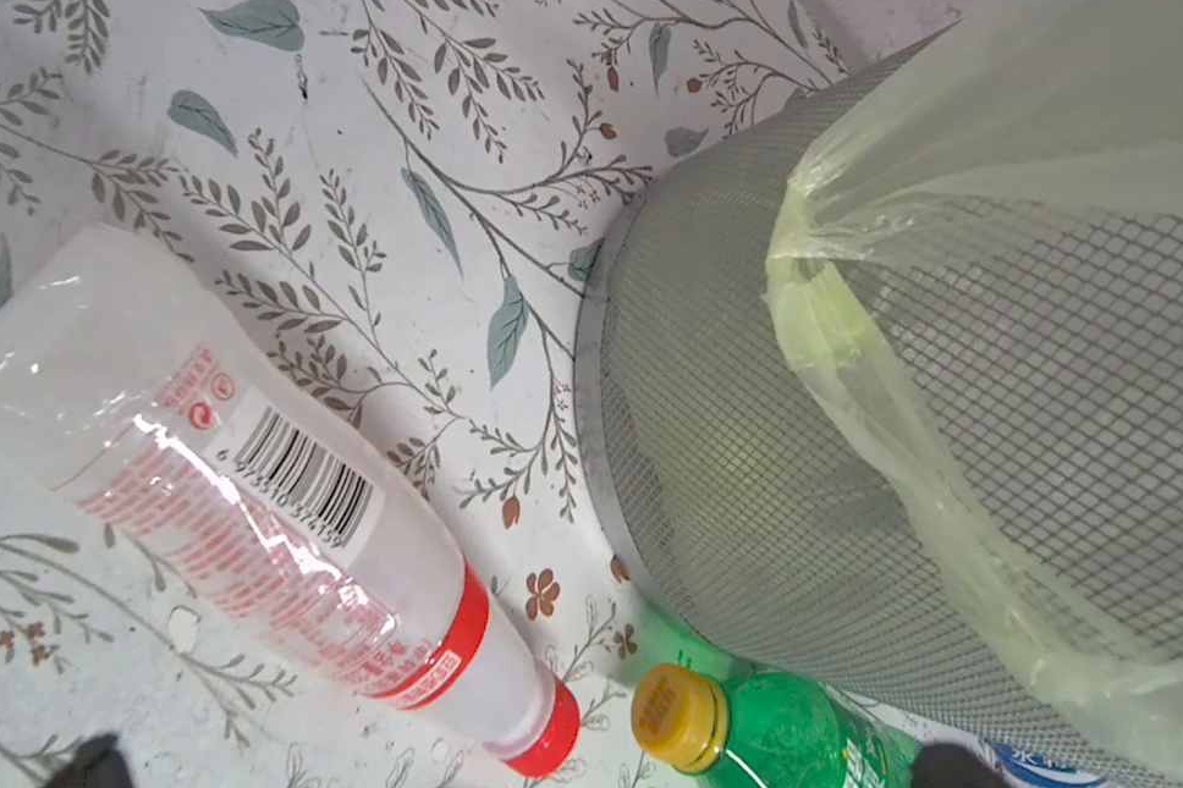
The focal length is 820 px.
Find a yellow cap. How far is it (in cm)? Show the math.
Position in the image: (678, 704)
Edge pixels: (634, 694), (725, 739)
Span in the image = sqrt((725 - 634)^2 + (739 - 694)^2) = 102 px
Real span ≈ 3.3 cm
Depth = focal length * real span / span in the image = 820 * 3.3 / 102 = 26.5 cm
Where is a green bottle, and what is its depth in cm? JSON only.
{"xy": [801, 770], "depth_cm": 29.1}
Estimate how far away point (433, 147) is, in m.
0.290
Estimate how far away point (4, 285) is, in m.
0.211
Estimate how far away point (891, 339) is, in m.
0.196
